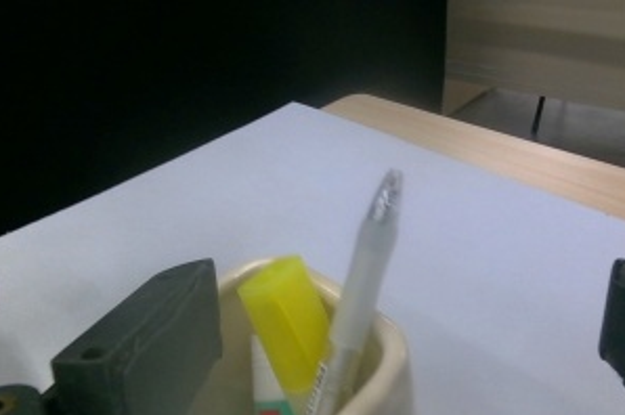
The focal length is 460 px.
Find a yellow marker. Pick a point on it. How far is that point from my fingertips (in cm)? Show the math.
Where the fingertips would meet: at (406, 277), depth ≈ 11.2 cm
Yellow marker: at (279, 294), depth ≈ 14.4 cm
Ahead = object depth − fingertip depth = 14.4 − 11.2 = 3.2 cm
Right of the fingertips ≈ -3.7 cm
Down from the fingertips ≈ 0.7 cm
Distance = √(ahead² + right² + down²) = √(3.2² + (-3.7)² + 0.7²) = 4.9 cm
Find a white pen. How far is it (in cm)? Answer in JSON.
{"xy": [326, 390], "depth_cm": 14.0}
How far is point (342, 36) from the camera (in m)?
1.008
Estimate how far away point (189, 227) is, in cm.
38.8
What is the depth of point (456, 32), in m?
1.613
